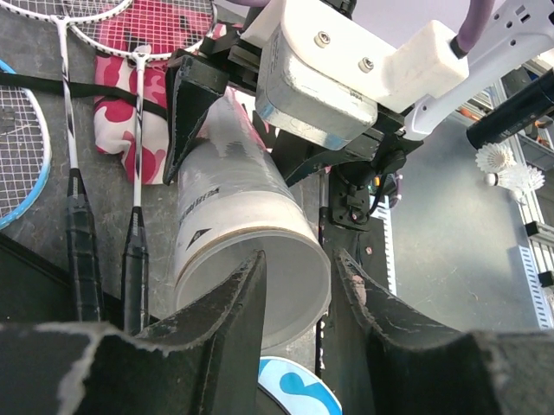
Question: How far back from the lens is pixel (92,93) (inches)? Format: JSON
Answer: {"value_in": 18.1}

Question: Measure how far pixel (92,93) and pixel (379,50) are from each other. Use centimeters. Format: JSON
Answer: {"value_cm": 41.4}

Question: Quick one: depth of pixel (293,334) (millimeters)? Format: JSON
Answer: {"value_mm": 166}

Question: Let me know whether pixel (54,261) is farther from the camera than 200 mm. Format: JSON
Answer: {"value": true}

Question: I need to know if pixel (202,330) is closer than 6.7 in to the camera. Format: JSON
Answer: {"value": true}

